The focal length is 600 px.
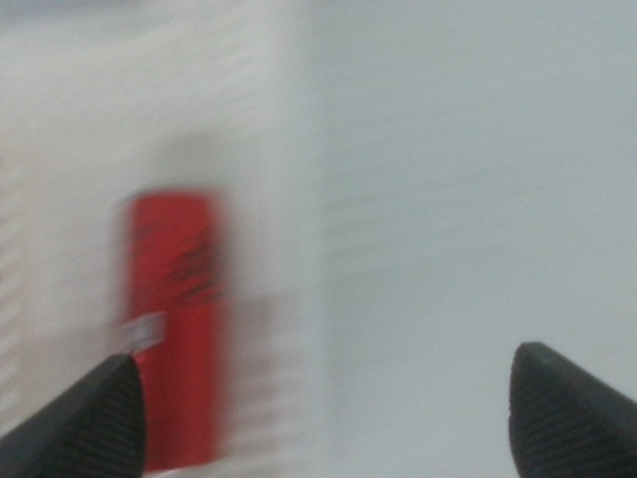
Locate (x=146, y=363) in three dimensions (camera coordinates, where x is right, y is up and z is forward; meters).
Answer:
(-0.081, -0.058, 0.282)

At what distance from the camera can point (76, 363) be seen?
0.362 metres

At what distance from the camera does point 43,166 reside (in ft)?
1.235

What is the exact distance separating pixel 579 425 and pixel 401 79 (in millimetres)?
333

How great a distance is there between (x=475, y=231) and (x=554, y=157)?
0.070 meters

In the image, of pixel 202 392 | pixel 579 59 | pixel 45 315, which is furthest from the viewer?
pixel 579 59

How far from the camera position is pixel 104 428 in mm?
98

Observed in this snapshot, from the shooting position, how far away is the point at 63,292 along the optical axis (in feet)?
1.203

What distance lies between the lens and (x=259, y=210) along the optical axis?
1.237ft

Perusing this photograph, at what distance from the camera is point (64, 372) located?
0.359m

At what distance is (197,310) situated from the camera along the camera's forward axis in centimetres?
29.4

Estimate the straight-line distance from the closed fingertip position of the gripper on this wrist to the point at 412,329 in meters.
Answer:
0.256

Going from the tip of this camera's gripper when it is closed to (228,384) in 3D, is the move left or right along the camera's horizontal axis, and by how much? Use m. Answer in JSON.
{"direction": "left", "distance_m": 0.055}

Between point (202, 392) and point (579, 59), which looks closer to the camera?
point (202, 392)

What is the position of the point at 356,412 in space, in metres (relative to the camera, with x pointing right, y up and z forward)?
(0.022, -0.103, 0.358)

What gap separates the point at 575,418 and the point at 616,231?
317 millimetres

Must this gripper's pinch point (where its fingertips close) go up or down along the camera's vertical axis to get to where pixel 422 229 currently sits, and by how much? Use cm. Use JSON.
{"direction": "up", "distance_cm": 3.7}

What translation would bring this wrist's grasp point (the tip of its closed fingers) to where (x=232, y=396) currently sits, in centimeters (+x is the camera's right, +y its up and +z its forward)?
(-5.2, -6.2, 23.4)

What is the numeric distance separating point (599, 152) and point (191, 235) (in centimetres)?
26.0

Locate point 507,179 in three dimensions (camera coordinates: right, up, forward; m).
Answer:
(0.119, 0.037, 0.383)

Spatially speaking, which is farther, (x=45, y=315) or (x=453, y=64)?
(x=453, y=64)

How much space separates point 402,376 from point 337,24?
0.765ft

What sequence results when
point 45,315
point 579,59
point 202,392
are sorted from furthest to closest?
point 579,59 > point 45,315 > point 202,392

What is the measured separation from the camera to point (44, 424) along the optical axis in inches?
3.50

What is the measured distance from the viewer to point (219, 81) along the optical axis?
0.390 m
